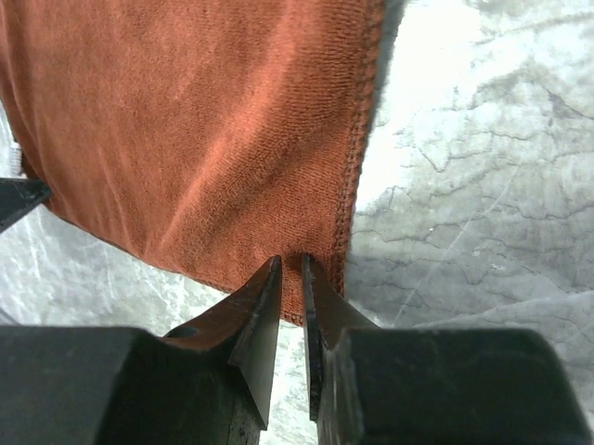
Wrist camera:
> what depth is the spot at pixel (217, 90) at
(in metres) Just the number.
0.145
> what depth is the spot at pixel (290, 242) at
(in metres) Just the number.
0.147
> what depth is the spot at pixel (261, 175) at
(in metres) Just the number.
0.139
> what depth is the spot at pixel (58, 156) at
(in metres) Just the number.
0.242
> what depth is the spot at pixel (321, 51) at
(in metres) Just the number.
0.109
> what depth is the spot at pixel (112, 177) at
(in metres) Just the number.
0.212
